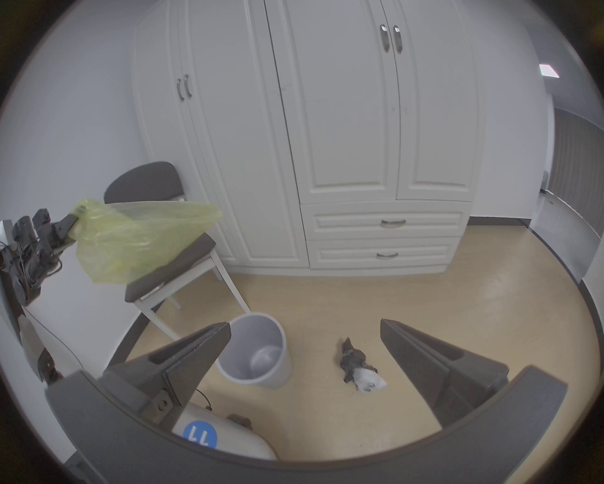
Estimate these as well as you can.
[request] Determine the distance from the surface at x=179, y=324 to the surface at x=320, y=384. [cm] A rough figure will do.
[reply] ~82 cm
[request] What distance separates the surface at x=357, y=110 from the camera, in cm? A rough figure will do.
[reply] ~44 cm
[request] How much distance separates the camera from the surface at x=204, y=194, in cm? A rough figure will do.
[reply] ~72 cm
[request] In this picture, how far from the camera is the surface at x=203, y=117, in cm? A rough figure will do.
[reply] ~50 cm
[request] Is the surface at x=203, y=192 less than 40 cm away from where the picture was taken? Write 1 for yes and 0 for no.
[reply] 0
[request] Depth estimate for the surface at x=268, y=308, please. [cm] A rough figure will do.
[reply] ~80 cm
